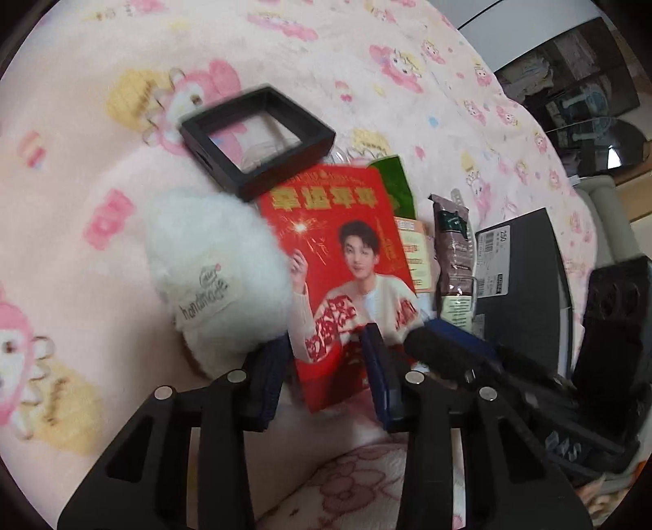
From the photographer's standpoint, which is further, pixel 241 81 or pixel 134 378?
pixel 241 81

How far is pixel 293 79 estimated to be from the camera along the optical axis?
154 mm

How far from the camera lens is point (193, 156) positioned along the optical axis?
0.115m

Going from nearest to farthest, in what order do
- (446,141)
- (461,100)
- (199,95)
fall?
(199,95), (446,141), (461,100)

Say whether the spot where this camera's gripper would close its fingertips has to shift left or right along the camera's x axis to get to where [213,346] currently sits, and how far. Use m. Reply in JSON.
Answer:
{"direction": "left", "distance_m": 0.043}

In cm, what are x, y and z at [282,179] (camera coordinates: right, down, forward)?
(-2.2, -4.6, 12.7)

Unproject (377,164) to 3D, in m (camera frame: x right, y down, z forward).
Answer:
(0.038, -0.073, 0.168)

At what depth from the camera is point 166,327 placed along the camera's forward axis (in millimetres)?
93

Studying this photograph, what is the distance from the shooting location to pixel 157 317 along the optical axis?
9.2 centimetres

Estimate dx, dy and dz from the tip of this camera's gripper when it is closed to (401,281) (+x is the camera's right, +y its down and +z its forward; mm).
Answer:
(47, -25, 18)

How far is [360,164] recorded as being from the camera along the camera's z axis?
18.1 centimetres

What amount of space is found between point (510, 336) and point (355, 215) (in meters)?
0.190

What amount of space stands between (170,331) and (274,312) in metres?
0.051

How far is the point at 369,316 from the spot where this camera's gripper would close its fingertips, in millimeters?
26

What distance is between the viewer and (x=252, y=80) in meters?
0.133

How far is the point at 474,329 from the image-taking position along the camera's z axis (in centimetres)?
22.2

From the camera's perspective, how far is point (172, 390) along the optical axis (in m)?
0.065

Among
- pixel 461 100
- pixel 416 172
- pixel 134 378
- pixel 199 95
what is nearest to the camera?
pixel 134 378

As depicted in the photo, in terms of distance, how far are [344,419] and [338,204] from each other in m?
0.130

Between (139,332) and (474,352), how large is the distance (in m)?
0.162

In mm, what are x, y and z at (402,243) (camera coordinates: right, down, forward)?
(51, -15, 158)

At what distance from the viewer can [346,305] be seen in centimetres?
12.9

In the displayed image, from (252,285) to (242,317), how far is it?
0.50 inches

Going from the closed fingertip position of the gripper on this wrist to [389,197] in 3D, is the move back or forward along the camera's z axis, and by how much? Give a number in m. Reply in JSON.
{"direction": "forward", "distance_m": 0.040}

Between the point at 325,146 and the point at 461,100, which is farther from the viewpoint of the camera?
the point at 461,100

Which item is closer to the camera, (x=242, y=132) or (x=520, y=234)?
(x=242, y=132)

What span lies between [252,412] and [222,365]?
3.5 cm
